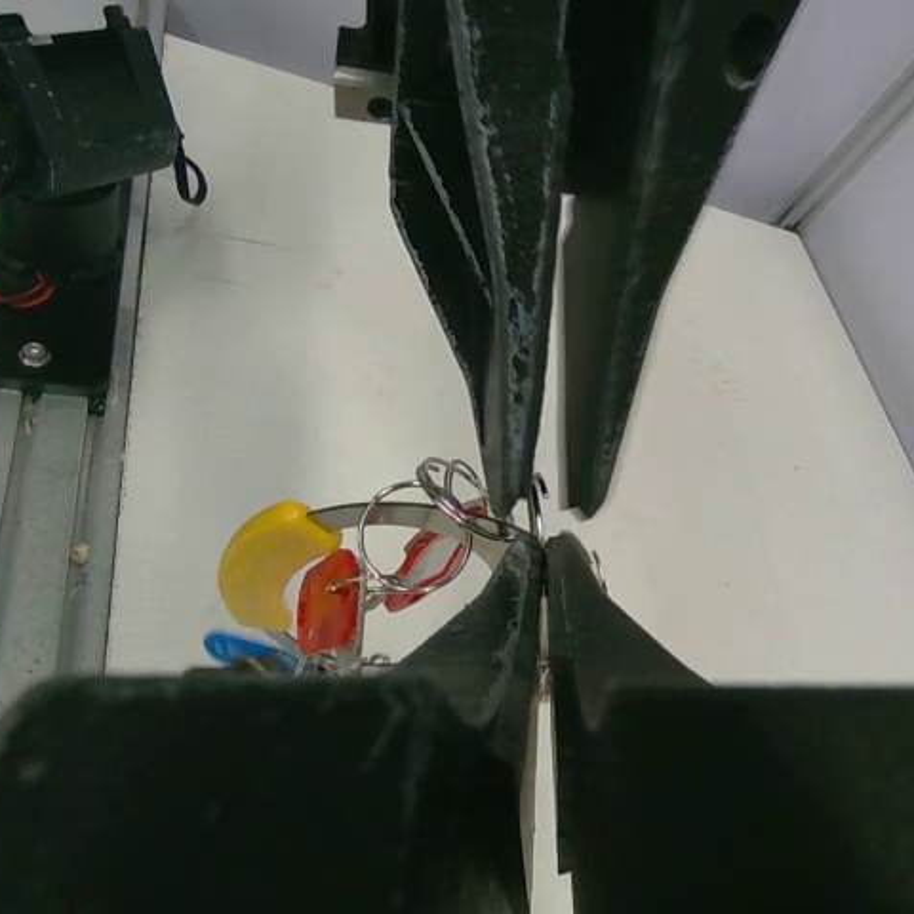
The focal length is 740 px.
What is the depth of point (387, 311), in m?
0.53
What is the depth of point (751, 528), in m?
0.59
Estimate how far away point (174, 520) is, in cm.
38.6
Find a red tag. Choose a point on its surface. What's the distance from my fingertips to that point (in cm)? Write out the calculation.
Where the fingertips would meet: at (546, 550), depth: about 14.9 cm
Red tag: at (328, 614), depth: about 17.7 cm
Forward = object depth - fingertip depth = 17.7 - 14.9 = 2.8 cm
Right of the fingertips: about -5.2 cm
Down from the fingertips: about 1.9 cm
Total distance = sqrt(forward^2 + right^2 + down^2) = sqrt(2.8^2 + (-5.2)^2 + 1.9^2) = 6.2 cm
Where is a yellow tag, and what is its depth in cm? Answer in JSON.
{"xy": [277, 541], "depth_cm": 17.5}
